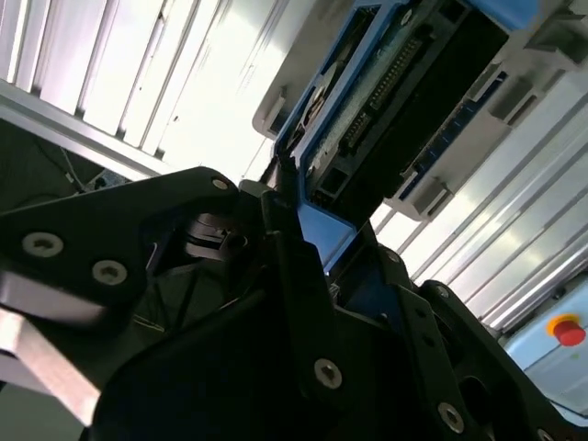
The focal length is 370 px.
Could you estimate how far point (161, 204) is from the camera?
88 millimetres

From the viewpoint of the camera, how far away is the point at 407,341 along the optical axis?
0.274 feet

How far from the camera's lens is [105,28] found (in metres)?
0.31

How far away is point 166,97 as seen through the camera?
0.34 meters

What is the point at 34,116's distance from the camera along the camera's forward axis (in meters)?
0.34

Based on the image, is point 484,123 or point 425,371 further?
point 484,123

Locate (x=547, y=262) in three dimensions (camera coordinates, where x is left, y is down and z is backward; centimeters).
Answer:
(-30.2, 5.1, -42.7)

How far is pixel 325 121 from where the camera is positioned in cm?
13.5

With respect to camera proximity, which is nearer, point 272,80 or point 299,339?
point 299,339

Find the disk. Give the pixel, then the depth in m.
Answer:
(405, 101), 0.103 m

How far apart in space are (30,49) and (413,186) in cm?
36.4

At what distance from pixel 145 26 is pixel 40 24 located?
88 mm

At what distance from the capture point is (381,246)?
0.13m

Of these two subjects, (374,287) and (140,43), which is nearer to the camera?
(374,287)

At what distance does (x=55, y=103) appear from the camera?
33.6 cm

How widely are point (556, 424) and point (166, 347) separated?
0.09m

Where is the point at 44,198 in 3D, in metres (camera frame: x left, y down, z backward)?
(0.899, -0.072, -1.310)

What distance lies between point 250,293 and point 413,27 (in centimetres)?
8.3
